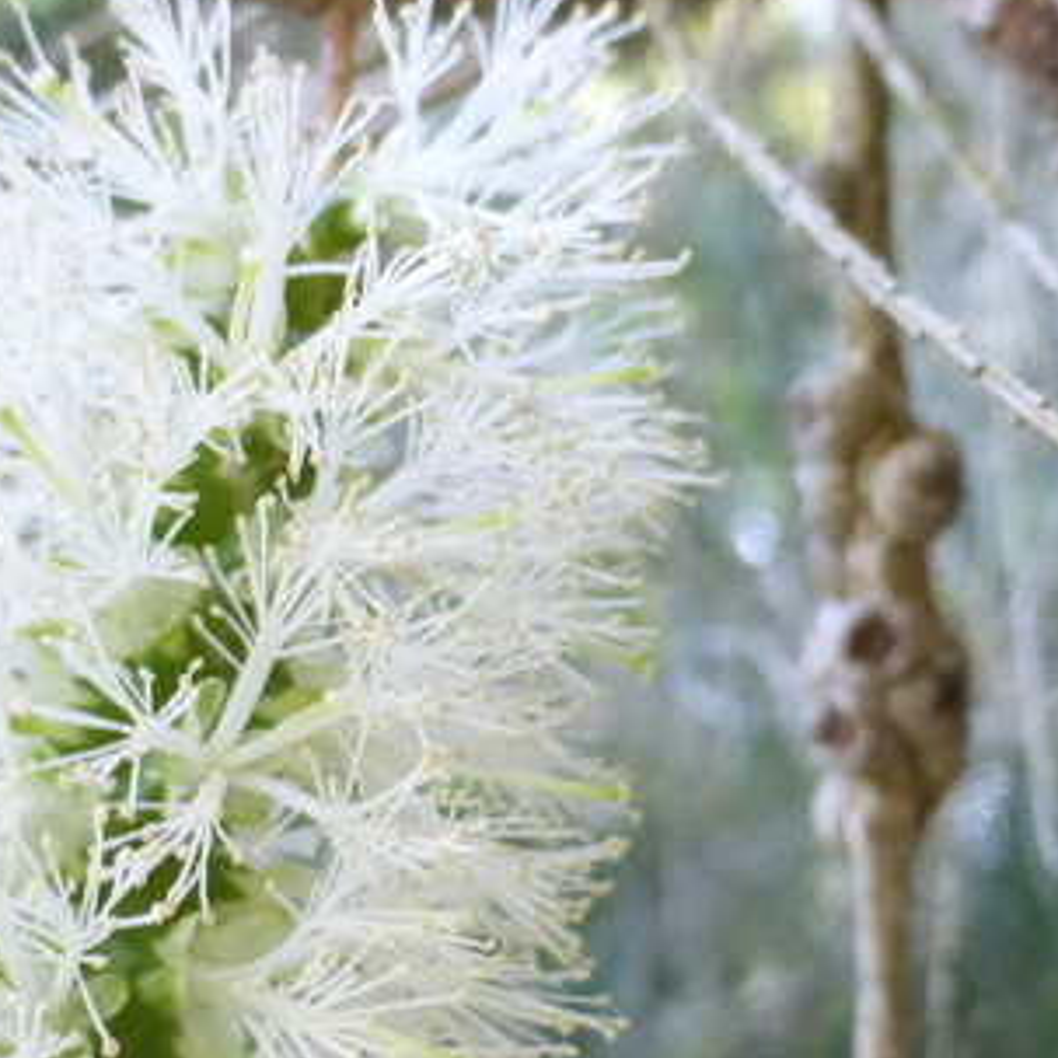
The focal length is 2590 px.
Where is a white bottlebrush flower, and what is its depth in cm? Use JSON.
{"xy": [172, 714], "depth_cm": 11.4}
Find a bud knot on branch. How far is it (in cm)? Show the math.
Position in the image: (878, 535)
Edges: (857, 61), (906, 836)
Span in pixels = sqrt((906 - 857)^2 + (836 - 61)^2) = 777 px
Physical span ≈ 3.9 cm
Depth = focal length * physical span / span in pixels = 2590 * 3.9 / 777 = 13.0 cm
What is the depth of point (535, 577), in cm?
12.1
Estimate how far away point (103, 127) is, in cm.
12.2
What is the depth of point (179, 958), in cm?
11.7
